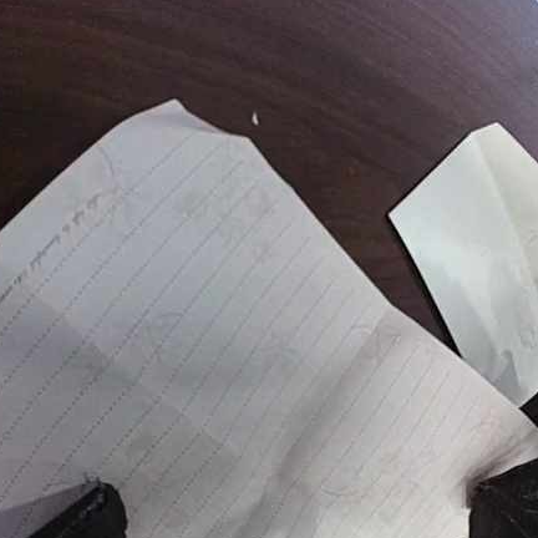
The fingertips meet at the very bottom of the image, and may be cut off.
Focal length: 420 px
Gripper needs to go left or right to reach the sheet at <166, 336>?
A) right
B) left
B

by how far is the sheet at <166, 336> above or below the gripper axis in the wrist cam image
A) up by 3.3 centimetres
B) down by 3.3 centimetres
A

Measured only along the gripper's pointing direction, how far away from the fingertips is the sheet at <166, 336>?
A) 5.6 centimetres
B) 1.6 centimetres
C) 3.0 centimetres
D) 10.4 centimetres
C

